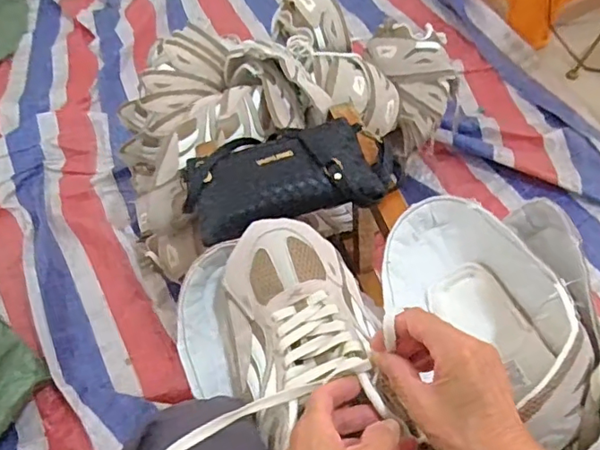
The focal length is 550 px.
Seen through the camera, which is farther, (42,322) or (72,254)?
(72,254)

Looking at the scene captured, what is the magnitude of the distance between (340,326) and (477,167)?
743mm

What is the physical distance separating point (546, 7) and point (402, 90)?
534 mm

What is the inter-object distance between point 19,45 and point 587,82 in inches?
54.69

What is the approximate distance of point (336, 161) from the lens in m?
0.62

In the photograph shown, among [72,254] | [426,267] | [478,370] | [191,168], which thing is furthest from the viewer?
[72,254]

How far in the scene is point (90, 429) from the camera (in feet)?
2.60

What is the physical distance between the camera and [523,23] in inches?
49.57

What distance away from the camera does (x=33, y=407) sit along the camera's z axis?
0.84 metres

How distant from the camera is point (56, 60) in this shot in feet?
4.58

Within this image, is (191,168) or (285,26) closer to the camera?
(191,168)

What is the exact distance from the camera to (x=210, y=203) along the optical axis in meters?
0.62

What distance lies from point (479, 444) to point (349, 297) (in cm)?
16.9

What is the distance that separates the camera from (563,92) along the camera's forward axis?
1223 mm

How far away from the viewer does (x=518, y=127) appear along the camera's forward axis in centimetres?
114.1

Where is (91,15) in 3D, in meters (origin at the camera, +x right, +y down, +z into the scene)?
(-0.569, -0.571, 1.513)

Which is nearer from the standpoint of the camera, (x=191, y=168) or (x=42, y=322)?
(x=191, y=168)

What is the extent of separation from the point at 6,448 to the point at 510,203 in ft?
3.00

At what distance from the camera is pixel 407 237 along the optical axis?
21.83 inches

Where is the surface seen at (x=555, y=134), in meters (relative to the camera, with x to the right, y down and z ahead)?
(0.507, -0.180, 1.097)

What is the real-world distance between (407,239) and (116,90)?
3.084 feet

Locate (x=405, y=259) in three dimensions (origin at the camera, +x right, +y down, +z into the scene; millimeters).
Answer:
(105, 34, 550)

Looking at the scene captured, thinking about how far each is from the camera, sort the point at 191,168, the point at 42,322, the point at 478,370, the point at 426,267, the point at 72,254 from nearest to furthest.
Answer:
the point at 478,370, the point at 426,267, the point at 191,168, the point at 42,322, the point at 72,254
